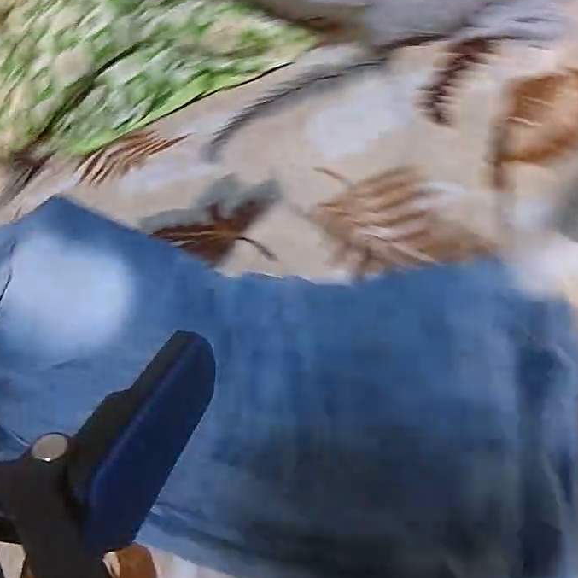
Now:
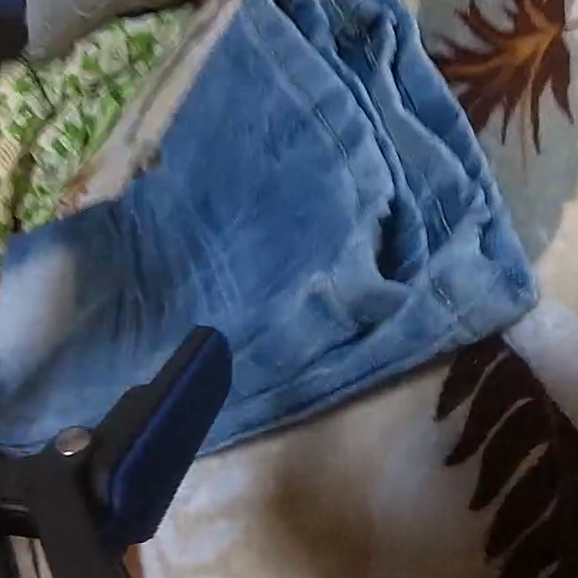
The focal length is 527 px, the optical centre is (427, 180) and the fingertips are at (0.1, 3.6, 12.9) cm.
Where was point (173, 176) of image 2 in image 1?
[299, 327]
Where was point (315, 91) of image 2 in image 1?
[483, 397]
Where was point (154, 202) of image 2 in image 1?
[263, 323]
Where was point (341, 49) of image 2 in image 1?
[516, 367]
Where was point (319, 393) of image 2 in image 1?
out of view
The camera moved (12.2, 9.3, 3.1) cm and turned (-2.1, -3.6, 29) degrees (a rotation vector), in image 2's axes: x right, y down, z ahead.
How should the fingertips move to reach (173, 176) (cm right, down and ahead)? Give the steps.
Same point in image 1: (299, 327)
Lens distortion: too large to triangulate
Depth by eye ≈ 25.1 cm
Right of the camera ≈ -13.2 cm
Down from the camera ≈ -0.2 cm
From the fingertips = (right, down, depth) - fingertips = (-13.2, -0.2, 25.1) - (0.1, 3.6, 12.9) = (-13.3, -3.8, 12.2) cm
If I closed now, would that point be between the fingertips? no
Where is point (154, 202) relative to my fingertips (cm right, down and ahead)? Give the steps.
Same point in image 1: (263, 323)
Lens distortion: too large to triangulate
Depth by eye ≈ 26.2 cm
Right of the camera ≈ -15.0 cm
Down from the camera ≈ 1.2 cm
From the fingertips = (right, down, depth) - fingertips = (-15.0, 1.2, 26.2) - (0.1, 3.6, 12.9) = (-15.1, -2.4, 13.3) cm
If I closed now, would that point be between the fingertips? no
